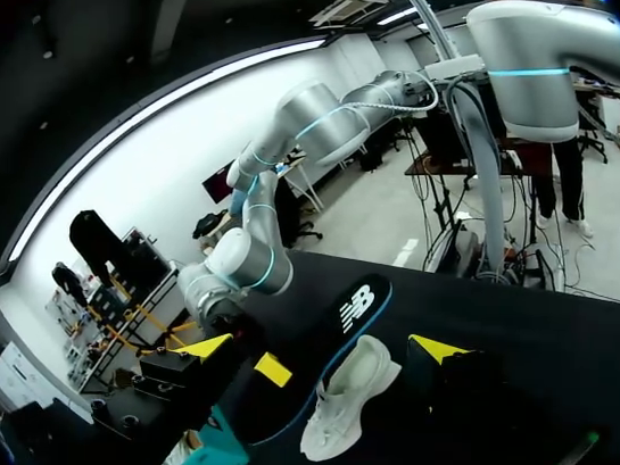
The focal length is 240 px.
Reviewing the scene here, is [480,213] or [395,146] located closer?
[480,213]

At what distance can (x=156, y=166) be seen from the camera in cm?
254.8

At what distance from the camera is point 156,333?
266.3 cm

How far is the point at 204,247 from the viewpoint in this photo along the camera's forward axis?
3.02m

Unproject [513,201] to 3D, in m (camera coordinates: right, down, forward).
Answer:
(1.698, -0.296, 1.474)

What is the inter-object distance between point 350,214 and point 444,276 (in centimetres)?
230.1

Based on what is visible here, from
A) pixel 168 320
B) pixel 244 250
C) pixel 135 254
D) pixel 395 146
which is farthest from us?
pixel 395 146

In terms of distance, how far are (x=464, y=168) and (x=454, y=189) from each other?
136.8cm

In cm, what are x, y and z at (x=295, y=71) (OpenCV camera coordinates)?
(-30.0, -286.8, 356.3)

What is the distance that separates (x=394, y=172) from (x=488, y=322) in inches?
121.66

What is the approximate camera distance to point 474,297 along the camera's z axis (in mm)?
453

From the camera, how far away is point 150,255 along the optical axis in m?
2.23

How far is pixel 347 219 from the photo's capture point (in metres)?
2.76

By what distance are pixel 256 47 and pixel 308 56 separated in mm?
1348

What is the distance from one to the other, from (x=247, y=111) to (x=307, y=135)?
3.34m

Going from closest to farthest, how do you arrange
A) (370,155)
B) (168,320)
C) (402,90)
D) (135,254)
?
(402,90)
(135,254)
(168,320)
(370,155)

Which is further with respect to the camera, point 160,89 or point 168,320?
point 168,320

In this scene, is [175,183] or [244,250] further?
[175,183]

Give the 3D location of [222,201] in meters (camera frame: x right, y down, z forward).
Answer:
(-1.190, -0.426, 3.105)

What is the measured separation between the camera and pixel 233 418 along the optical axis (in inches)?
19.89

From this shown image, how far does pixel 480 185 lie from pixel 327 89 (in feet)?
2.22

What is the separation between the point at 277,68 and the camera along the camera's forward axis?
3367 millimetres

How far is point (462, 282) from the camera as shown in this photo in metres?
0.51
